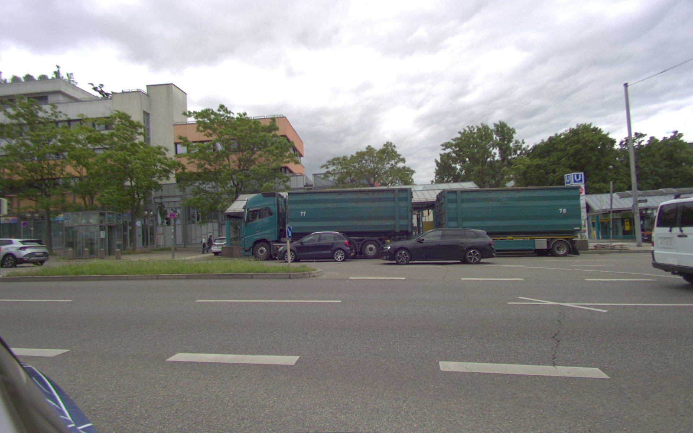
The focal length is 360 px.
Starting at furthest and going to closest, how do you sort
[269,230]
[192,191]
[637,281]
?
1. [192,191]
2. [269,230]
3. [637,281]

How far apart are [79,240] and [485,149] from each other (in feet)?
215

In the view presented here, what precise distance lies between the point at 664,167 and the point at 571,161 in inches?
472

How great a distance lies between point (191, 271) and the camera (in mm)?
11173

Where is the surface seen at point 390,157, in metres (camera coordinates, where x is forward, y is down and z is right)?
(33.80, -5.24, 4.60)

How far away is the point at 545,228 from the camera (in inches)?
747

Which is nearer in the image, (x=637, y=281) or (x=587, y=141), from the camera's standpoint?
(x=637, y=281)

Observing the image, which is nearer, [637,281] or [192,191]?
[637,281]

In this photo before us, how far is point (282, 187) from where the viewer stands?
41093 millimetres

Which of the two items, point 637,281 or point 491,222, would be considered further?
point 491,222

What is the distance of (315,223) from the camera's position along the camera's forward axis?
2043 centimetres

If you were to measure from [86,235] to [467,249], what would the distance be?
93.0 ft

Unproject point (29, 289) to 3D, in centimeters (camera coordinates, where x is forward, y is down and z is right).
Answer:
(965, 194, -835)

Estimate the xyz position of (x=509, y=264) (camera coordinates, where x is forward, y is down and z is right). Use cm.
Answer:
(1345, 178, 627)

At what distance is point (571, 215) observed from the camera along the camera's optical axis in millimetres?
18867

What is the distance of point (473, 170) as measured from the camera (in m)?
70.6

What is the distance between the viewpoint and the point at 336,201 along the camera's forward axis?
801 inches

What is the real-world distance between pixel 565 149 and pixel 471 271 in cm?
5572

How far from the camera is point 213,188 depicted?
119 feet

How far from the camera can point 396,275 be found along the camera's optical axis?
33.4 feet

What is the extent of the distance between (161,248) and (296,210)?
21998 mm

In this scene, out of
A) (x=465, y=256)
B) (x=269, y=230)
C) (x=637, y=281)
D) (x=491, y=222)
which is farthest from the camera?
(x=269, y=230)

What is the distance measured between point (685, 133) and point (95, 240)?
73934 millimetres
